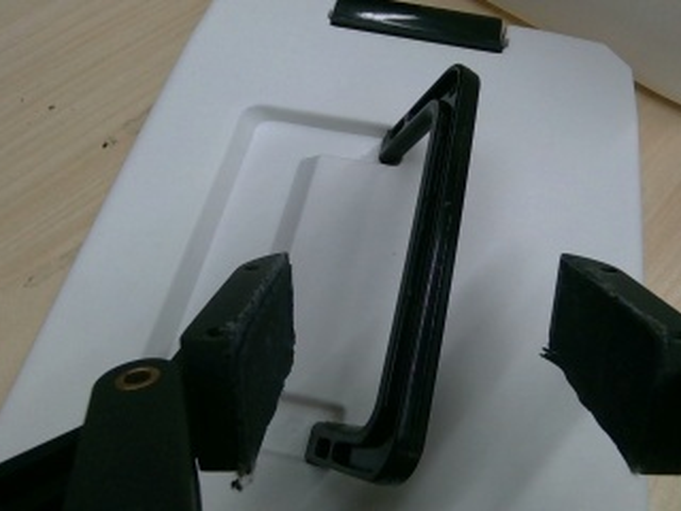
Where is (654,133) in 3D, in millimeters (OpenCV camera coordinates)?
(136, -53, 188)

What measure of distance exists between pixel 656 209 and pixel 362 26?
0.458 ft

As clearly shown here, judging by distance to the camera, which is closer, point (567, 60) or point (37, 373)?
point (37, 373)

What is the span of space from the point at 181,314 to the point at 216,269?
18 mm

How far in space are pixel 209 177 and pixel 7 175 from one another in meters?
0.097

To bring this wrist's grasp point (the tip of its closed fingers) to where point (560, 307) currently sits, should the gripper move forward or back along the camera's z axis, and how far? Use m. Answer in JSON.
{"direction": "back", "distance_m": 0.019}

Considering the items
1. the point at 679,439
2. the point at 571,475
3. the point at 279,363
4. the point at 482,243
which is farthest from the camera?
the point at 482,243

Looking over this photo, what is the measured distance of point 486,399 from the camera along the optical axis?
0.438ft

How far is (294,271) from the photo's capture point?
15.0 centimetres

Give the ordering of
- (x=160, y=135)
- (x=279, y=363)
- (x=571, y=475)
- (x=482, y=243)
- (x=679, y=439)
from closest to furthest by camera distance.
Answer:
(x=679, y=439)
(x=279, y=363)
(x=571, y=475)
(x=482, y=243)
(x=160, y=135)

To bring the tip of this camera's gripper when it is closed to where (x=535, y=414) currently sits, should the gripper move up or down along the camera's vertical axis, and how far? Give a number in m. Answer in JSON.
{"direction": "down", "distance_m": 0.039}

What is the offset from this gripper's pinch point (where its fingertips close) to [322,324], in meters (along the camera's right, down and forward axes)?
(-0.025, 0.013, 0.030)

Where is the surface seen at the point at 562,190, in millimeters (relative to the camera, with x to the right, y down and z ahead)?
(78, -23, 156)

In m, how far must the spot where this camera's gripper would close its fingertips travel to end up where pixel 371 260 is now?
0.037

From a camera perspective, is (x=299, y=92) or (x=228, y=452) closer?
(x=228, y=452)

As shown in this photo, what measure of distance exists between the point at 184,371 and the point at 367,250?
8.6 centimetres

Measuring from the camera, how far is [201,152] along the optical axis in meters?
0.170

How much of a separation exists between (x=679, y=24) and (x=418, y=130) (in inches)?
4.61

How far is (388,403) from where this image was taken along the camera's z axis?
94 mm

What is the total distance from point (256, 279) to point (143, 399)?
0.029m

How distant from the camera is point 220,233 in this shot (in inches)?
6.38

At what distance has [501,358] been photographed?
5.41 inches

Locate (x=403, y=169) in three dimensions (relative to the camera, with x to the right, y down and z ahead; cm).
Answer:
(2.2, -3.0, 15.9)

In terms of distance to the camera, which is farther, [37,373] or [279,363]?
[37,373]

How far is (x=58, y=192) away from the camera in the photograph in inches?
7.71

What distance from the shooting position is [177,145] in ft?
0.562

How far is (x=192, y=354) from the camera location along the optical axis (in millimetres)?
71
